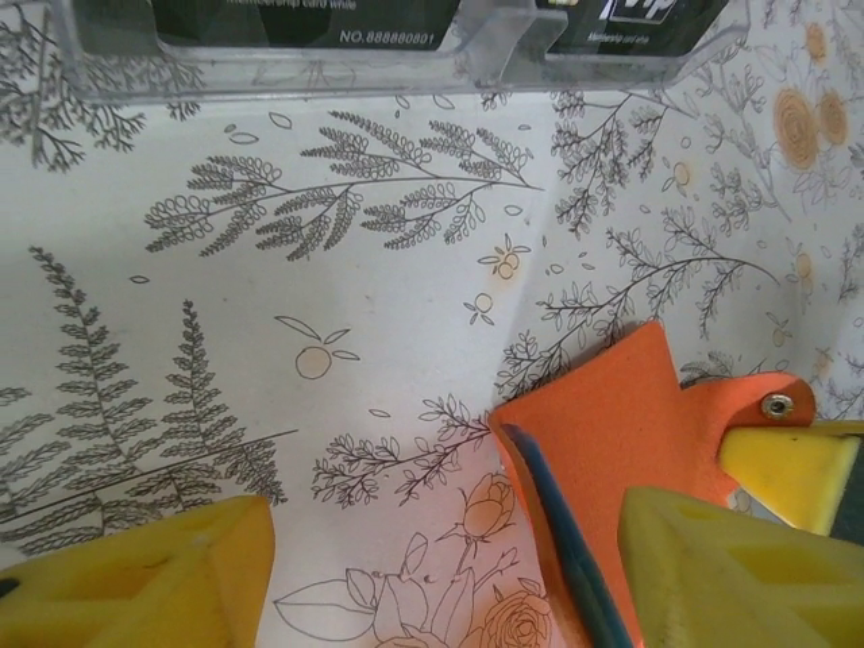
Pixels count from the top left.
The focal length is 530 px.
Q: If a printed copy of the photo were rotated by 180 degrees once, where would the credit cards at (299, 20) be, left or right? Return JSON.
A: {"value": "right"}
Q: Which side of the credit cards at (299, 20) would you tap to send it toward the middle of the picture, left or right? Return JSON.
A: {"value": "left"}
